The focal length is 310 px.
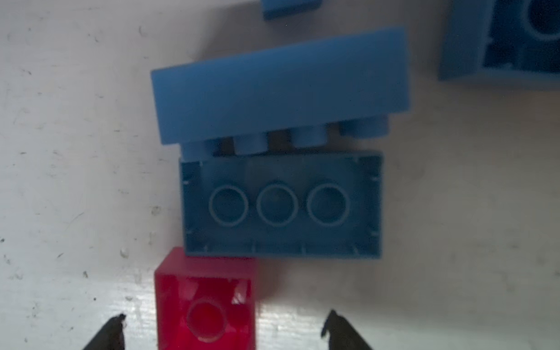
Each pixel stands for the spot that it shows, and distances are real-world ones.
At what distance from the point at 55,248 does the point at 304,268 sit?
0.330ft

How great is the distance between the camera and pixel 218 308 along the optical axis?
9.7 centimetres

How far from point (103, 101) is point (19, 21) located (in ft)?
0.146

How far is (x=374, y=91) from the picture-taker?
0.256ft

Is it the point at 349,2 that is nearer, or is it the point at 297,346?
the point at 349,2

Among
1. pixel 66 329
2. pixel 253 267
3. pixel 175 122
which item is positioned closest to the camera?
pixel 175 122

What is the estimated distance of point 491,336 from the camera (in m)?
0.123

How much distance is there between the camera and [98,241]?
11.5cm

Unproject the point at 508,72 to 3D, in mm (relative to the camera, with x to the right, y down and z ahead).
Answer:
(55, -24, 85)

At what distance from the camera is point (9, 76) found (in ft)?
0.338

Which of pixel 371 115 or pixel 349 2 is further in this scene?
pixel 349 2

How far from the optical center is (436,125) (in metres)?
0.111

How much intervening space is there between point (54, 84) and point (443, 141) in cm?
14.1

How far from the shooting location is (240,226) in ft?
0.346

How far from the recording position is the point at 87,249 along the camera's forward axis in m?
0.115

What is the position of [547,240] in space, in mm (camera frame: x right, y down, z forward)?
(85, 19, 118)

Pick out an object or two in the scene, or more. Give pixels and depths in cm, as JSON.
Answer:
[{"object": "pink lego", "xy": [205, 319], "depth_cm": 9.9}]
